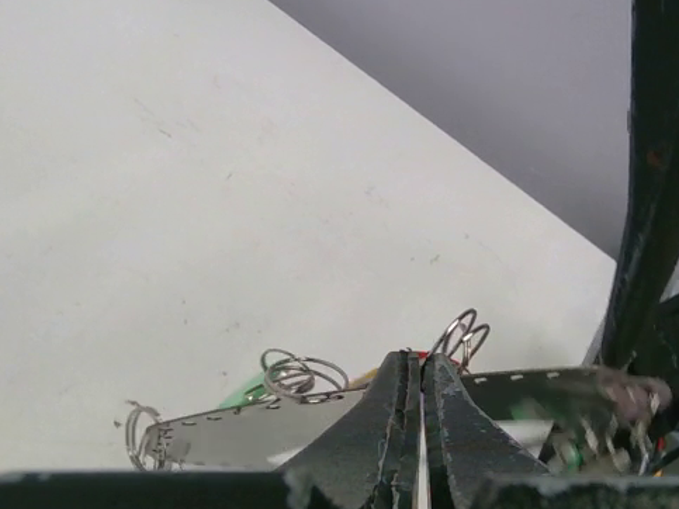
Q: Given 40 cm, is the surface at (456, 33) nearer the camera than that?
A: No.
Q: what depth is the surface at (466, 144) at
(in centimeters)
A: Looks like 79.1 cm.
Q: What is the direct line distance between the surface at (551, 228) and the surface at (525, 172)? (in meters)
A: Just about 0.119 m.
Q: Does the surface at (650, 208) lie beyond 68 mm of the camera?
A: Yes.
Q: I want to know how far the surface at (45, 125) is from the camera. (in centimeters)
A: Maybe 52.8 cm.
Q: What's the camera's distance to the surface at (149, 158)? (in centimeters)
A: Depth: 54.1 cm.
